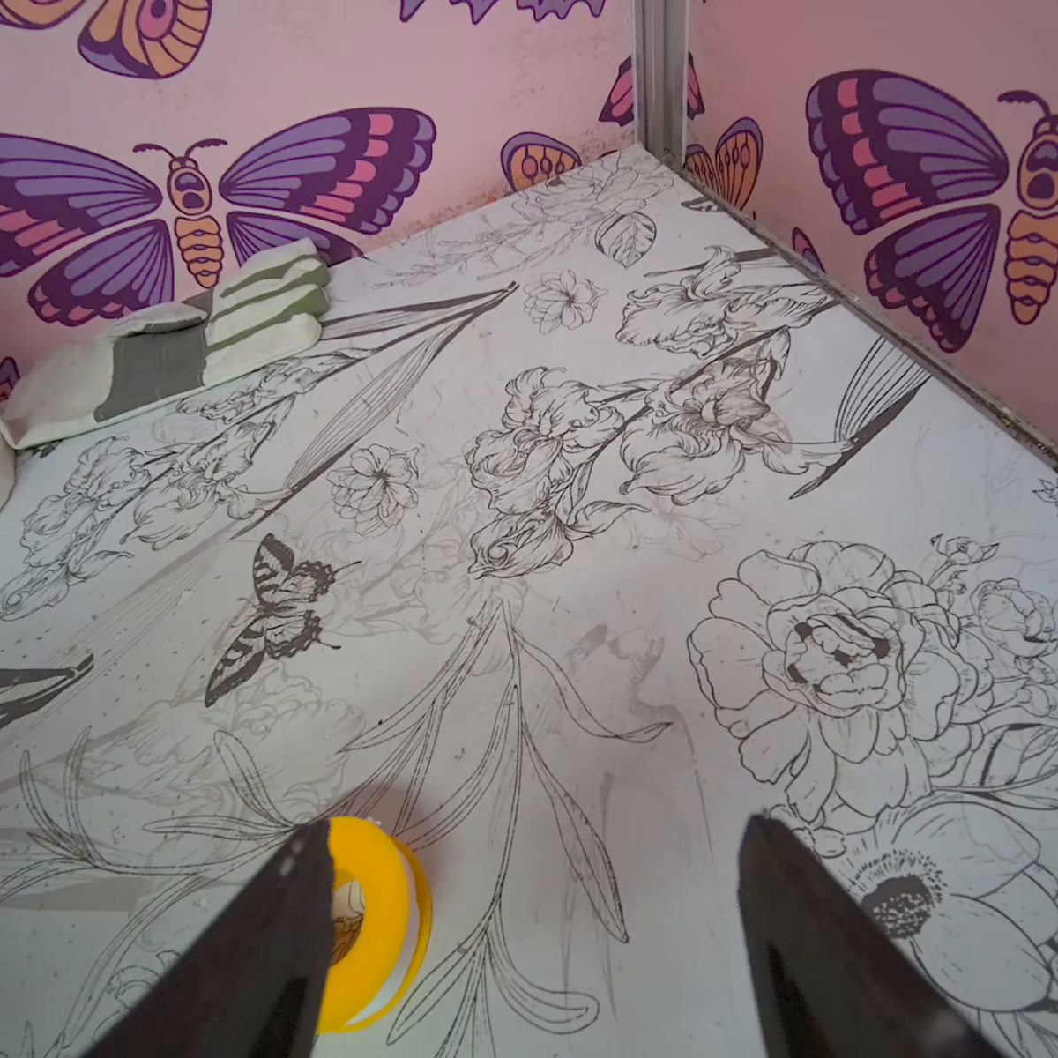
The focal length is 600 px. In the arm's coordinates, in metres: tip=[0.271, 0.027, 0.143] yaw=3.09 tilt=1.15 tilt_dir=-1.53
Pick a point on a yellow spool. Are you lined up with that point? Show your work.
Yellow spool: pixel (371, 979)
Going straight down, the gripper lands at: (617, 949)
Error right in the picture ≈ -0.076 m
Error up in the picture ≈ -0.009 m
Picture right, in the arm's axes = (cos(yaw), sin(yaw)) = (cos(3.09), sin(3.09)) = (-0.999, 0.052)
Picture up, in the arm's axes = (-sin(yaw), cos(yaw)) = (-0.052, -0.999)
Move = error right × picture right + error up × picture up = -0.076 × (-0.999, 0.052) + (-0.009) × (-0.052, -0.999) = (0.076, 0.005) m
Goal = tip + move = (0.271, 0.027) + (0.076, 0.005) = (0.347, 0.032) m
Distance to move = √(0.076² + 0.005²) = 0.076 m
Lined up (within 0.02 m)? 0.076 ≥ 0.02, so no
